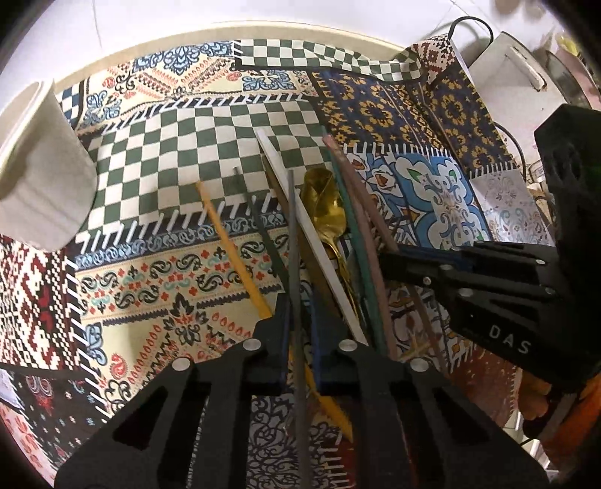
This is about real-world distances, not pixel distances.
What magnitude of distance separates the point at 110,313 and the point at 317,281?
13.1 centimetres

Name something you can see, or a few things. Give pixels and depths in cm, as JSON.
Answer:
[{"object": "grey chopstick", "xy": [292, 241], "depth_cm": 12.8}, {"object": "white chopstick", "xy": [301, 222], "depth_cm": 13.5}, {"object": "yellow chopstick", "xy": [229, 246], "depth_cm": 13.1}]

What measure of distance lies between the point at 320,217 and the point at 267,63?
0.19 metres

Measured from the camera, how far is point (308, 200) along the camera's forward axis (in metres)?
0.14

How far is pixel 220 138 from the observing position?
15.1 cm

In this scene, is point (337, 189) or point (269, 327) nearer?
point (269, 327)

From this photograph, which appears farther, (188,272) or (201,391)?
(188,272)

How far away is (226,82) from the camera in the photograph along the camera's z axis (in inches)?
6.77

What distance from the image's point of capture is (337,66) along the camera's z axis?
0.21m

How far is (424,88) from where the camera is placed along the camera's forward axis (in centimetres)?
22.4

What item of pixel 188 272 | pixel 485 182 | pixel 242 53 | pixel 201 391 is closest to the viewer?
pixel 201 391

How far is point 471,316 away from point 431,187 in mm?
153

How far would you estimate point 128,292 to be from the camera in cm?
10.7

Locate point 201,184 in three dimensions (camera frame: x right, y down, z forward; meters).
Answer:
(-0.065, -0.038, 0.138)

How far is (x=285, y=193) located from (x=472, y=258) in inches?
5.07

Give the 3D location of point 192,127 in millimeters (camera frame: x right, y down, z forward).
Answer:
(-83, -89, 147)

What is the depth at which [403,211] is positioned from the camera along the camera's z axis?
6.80 inches

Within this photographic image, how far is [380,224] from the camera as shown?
0.444 feet
